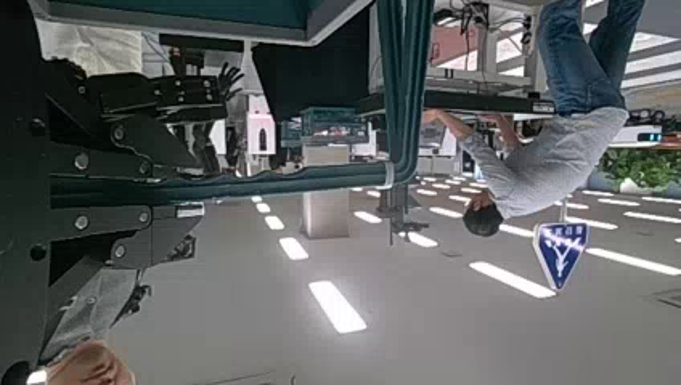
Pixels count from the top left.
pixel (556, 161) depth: 5 feet
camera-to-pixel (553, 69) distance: 5 feet
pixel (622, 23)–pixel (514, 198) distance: 3 feet
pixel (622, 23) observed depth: 6 feet
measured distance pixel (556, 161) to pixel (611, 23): 3 feet
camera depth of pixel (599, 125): 5 feet
